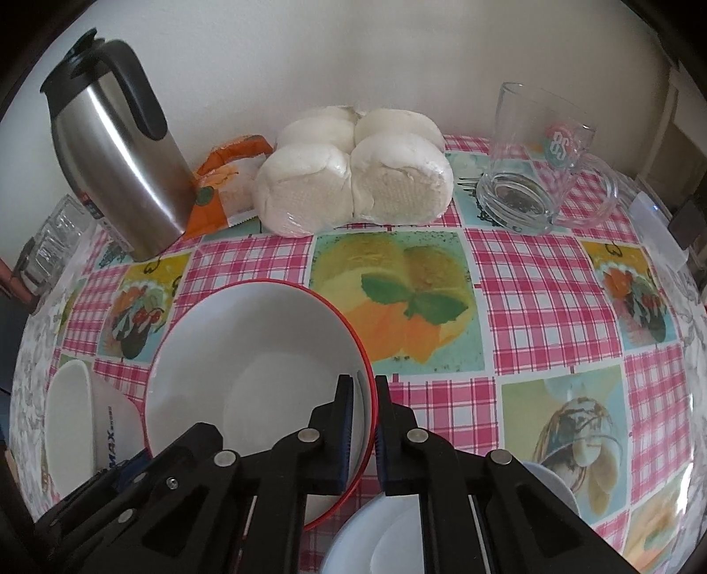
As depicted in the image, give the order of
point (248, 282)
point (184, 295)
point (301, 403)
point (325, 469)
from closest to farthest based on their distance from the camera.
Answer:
point (325, 469)
point (248, 282)
point (301, 403)
point (184, 295)

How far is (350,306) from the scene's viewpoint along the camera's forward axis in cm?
17.7

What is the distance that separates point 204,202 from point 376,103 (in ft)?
0.820

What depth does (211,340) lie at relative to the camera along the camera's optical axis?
133 mm

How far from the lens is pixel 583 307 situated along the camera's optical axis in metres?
0.156

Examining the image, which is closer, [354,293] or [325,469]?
[325,469]

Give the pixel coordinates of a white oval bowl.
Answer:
(71, 420)

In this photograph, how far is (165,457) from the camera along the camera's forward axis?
78mm

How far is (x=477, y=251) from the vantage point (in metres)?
0.189

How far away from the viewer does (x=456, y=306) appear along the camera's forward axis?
0.169 meters

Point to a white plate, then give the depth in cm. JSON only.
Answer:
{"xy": [376, 539], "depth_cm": 8.6}

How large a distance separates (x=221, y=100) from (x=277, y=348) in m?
0.354

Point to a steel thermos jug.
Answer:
[119, 168]

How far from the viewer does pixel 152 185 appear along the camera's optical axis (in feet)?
0.620

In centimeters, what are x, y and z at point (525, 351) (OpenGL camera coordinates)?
(10.7, -2.5, -14.9)

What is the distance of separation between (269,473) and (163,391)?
91 mm

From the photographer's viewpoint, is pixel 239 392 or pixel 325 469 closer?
pixel 325 469

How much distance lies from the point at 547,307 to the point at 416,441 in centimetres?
15.1

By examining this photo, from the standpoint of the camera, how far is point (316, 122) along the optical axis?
0.585ft

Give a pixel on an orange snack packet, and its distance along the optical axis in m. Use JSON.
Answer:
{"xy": [221, 186], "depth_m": 0.203}

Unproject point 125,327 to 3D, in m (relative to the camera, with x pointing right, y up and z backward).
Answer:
(-0.231, -0.016, -0.196)

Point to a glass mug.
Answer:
(539, 164)
